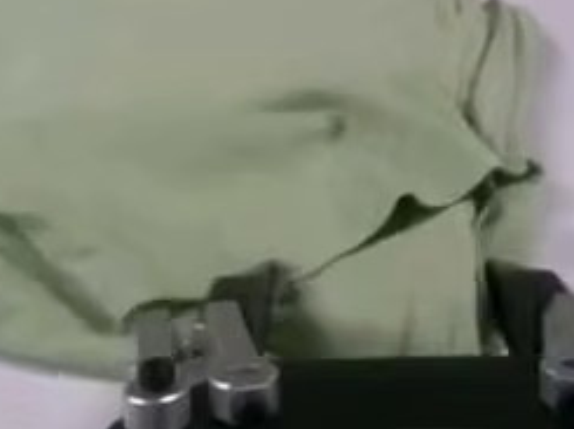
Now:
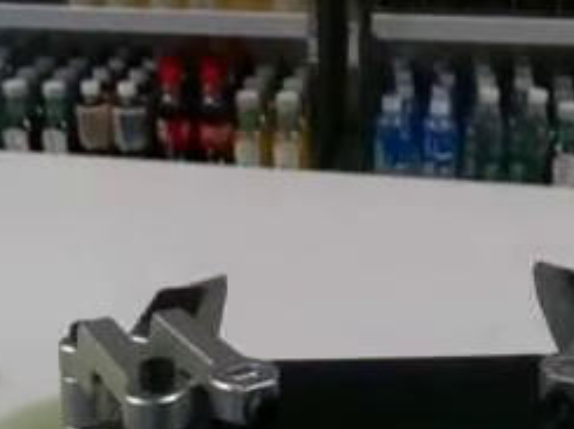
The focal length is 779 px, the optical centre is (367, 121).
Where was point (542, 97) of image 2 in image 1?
out of view
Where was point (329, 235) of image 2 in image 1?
out of view
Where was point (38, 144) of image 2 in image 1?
out of view
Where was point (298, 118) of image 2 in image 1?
out of view
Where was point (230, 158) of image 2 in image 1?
out of view
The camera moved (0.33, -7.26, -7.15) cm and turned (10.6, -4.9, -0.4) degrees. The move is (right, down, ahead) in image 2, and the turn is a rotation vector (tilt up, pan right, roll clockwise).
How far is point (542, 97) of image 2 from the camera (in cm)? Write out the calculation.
In image 1: out of view, so can't triangulate
Depth ~ 131.5 cm
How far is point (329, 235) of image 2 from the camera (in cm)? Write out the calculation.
In image 1: out of view, so can't triangulate
Depth ~ 50.9 cm
